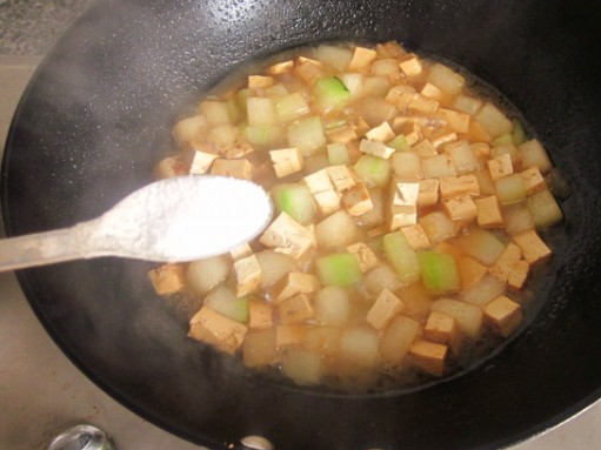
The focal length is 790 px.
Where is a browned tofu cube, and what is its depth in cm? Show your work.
Pixel: (216, 330)
Edge pixels: (191, 318), (241, 341)
Apparent size = √((241 - 191)² + (341 - 318)²) = 55 px
Actual size ≈ 2.7 cm
Depth = focal length · actual size / apparent size = 790 · 2.7 / 55 = 38.8 cm
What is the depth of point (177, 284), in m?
0.400
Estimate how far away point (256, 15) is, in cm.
48.1
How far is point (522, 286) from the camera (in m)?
0.408
